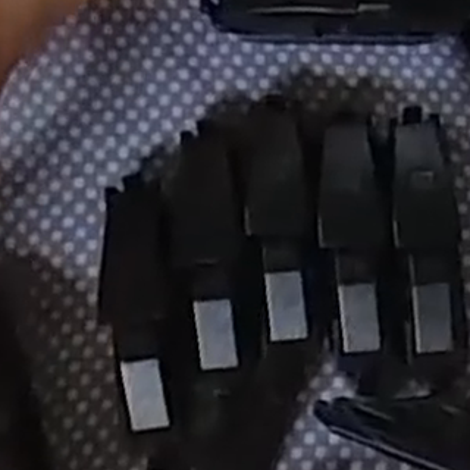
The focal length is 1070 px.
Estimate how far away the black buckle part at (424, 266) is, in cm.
30.1
